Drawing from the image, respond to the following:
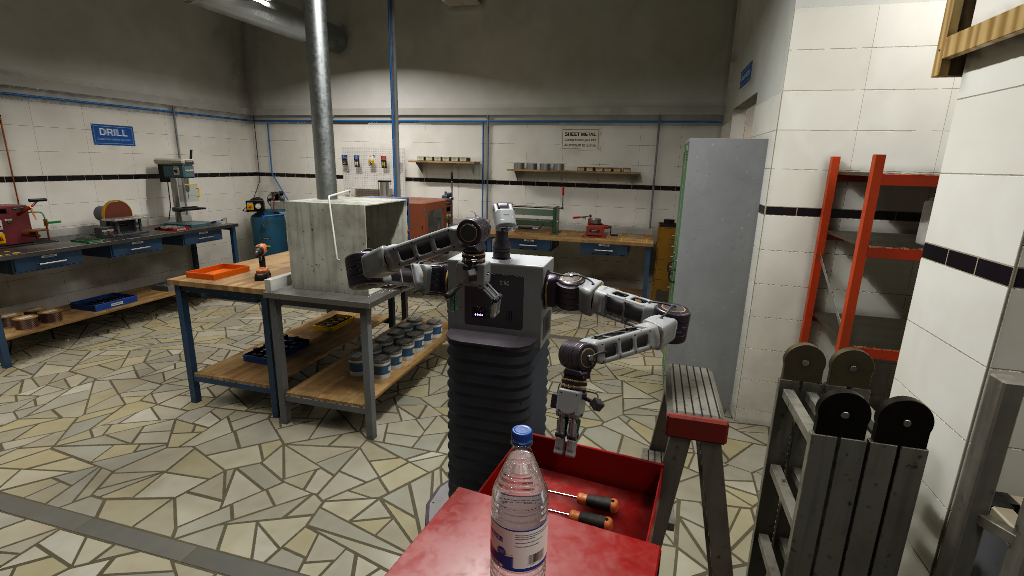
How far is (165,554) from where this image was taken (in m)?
2.10

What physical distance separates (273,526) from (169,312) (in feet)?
13.28

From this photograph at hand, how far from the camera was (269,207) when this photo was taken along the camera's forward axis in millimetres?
7037

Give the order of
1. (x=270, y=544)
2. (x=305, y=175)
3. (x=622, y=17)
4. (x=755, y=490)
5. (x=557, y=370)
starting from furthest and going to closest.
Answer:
(x=305, y=175) → (x=622, y=17) → (x=557, y=370) → (x=755, y=490) → (x=270, y=544)

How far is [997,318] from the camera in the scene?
1245mm

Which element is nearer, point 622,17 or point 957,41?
point 957,41

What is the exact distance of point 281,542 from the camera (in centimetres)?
217.6

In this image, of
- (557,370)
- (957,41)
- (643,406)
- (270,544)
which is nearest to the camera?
(957,41)

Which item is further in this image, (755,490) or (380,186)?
(380,186)

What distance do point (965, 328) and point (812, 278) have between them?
5.466 ft

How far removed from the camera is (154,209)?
558.1 cm

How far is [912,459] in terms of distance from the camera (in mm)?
1214

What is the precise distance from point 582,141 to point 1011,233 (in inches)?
186.79

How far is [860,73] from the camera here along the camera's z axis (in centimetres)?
268.8

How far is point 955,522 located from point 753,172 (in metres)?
2.36

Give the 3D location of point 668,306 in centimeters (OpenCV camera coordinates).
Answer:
(46.3, 5.5, 147.7)

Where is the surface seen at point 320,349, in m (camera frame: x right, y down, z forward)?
(-1.450, 0.466, 3.784)

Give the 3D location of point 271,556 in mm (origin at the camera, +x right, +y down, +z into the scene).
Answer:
(-1011, 1128, 2101)

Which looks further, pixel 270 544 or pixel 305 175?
pixel 305 175

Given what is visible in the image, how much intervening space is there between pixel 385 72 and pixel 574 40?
2.33 metres

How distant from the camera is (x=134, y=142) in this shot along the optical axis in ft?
17.38

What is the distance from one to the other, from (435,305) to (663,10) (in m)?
3.99

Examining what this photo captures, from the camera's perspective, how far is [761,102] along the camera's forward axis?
3.37 m
